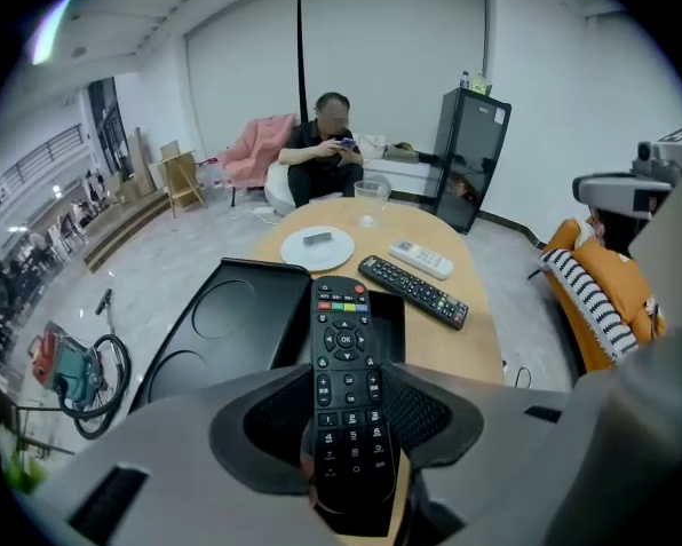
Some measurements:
Operator: Find the depth of the remote control near (346, 374). Use millimeters.
Robot: The camera is 91 millimeters from the remote control near (346, 374).
Operator: Say which is more distant from the camera: the surface at (387, 384) or the surface at (235, 167).
Robot: The surface at (235, 167) is more distant.
Operator: Is the surface at (243, 163) more remote from the camera than the surface at (386, 369)?
Robot: yes
